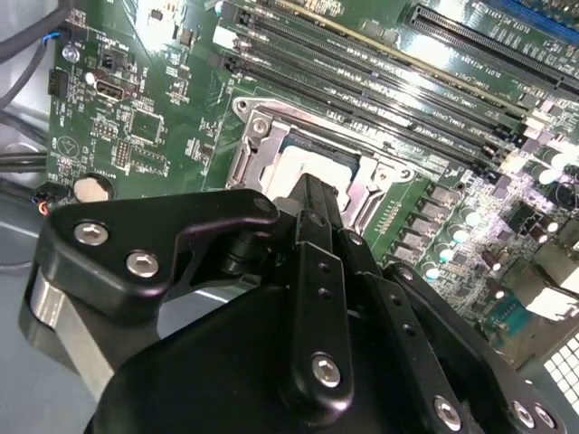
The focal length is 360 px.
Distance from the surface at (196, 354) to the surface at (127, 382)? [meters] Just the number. 0.013
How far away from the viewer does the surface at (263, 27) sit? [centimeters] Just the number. 16.5
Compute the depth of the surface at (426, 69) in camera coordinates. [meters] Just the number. 0.171
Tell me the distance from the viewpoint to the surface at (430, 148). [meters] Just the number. 0.188
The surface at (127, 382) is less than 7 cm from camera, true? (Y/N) Y
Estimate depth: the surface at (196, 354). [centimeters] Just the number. 6.5
